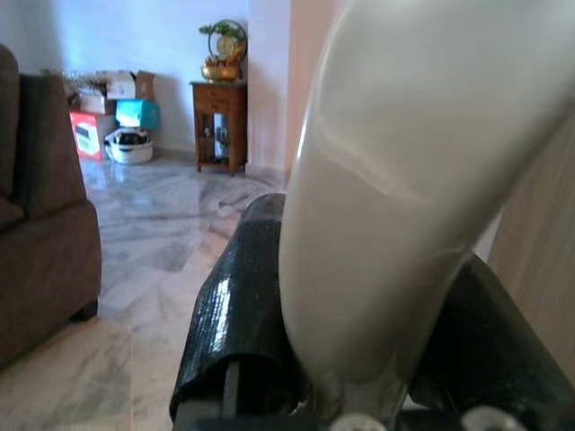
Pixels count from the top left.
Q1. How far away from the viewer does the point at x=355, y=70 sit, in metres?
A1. That's 0.065 metres.

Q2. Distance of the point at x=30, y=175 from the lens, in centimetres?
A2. I'd say 90.1 centimetres.

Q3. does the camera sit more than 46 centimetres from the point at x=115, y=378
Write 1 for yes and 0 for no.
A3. 1

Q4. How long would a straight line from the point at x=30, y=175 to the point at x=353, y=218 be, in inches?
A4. They're about 41.7 inches apart.

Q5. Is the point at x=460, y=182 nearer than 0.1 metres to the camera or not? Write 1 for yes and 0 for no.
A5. 1

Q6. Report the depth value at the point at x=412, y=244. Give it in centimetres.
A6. 6.6 centimetres or so.

